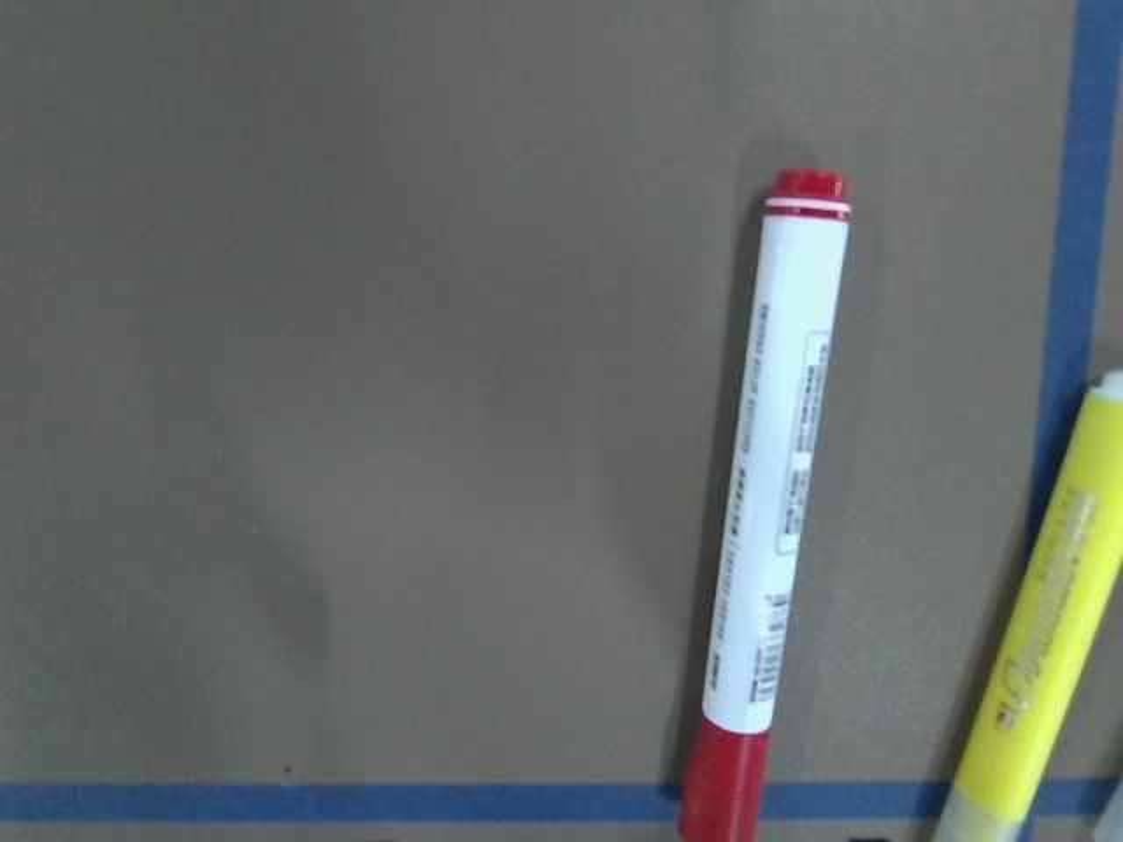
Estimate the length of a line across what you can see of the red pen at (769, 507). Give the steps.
Actual size: about 1.6 cm
Edges: (726, 502), (805, 512)
Size in pixels = sqrt((805 - 726)^2 + (512 - 502)^2) = 80 px
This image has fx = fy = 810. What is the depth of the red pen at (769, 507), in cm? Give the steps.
Distance from the camera = focal length * actual size / size in pixels = 810 * 1.6 / 80 = 16.2 cm
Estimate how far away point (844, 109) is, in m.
0.158
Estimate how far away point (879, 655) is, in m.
0.186
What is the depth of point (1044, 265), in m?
0.165
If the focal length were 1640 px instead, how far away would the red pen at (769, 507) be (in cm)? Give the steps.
Distance from the camera = focal length * actual size / size in pixels = 1640 * 1.6 / 80 = 32.8 cm
